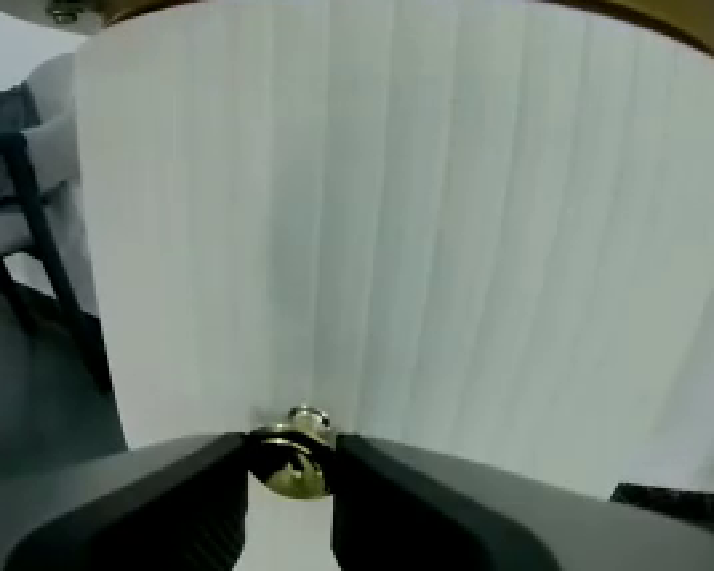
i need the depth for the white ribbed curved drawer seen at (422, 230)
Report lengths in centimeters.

approx. 10.4 cm

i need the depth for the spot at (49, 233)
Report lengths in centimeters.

approx. 60.4 cm

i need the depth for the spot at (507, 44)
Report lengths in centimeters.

approx. 8.7 cm

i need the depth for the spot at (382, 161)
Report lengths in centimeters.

approx. 9.7 cm

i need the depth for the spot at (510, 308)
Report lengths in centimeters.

approx. 11.5 cm

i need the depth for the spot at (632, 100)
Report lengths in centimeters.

approx. 9.5 cm

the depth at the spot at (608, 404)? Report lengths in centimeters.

approx. 13.4 cm

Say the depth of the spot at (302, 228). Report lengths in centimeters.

approx. 10.2 cm

